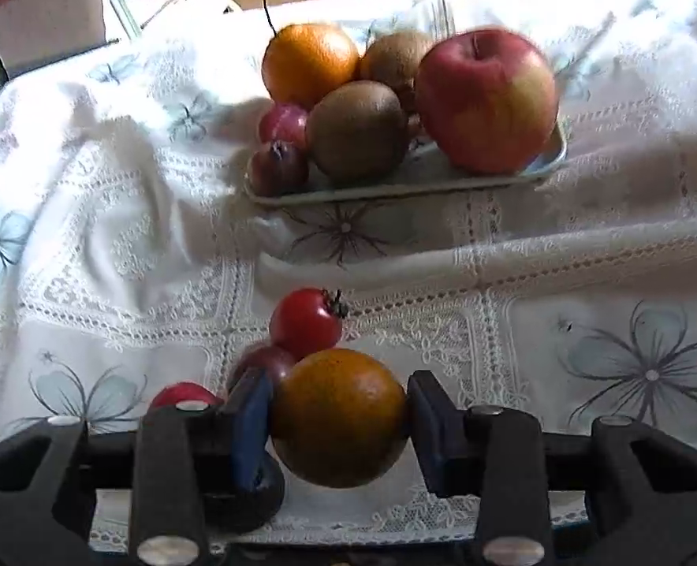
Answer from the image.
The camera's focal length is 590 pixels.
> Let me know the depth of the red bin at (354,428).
I don't see any red bin in this image.
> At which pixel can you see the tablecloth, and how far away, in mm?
(685,236), 254 millimeters
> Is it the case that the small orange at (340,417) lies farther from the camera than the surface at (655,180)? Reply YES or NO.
NO
